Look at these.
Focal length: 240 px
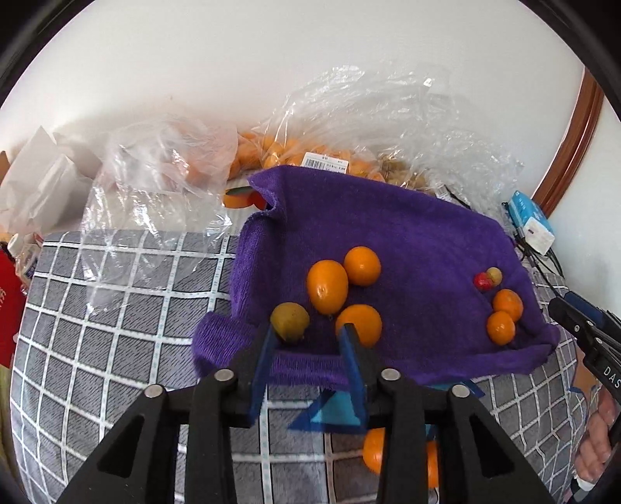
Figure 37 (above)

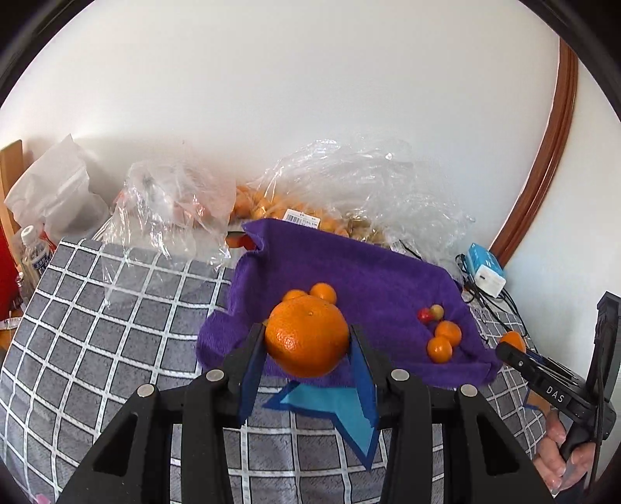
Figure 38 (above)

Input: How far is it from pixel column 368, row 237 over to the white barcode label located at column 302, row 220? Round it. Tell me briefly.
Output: Somewhere around 12 centimetres.
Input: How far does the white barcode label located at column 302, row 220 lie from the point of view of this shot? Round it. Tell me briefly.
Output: Approximately 37 centimetres.
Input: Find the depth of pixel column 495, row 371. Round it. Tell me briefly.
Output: Roughly 24 centimetres.
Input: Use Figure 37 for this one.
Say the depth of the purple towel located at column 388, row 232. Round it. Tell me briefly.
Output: The purple towel located at column 388, row 232 sits about 25 centimetres away.
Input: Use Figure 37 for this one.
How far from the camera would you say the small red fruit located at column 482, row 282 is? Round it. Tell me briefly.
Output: Approximately 21 centimetres.
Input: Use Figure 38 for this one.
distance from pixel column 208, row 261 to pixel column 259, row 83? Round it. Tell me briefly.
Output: Around 31 centimetres.
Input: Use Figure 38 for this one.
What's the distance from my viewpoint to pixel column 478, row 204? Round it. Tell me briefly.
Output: Estimated at 49 centimetres.
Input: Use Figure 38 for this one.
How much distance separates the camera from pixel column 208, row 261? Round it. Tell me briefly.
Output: It's 26 centimetres away.
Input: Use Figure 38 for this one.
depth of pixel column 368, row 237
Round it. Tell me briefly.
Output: Around 39 centimetres.
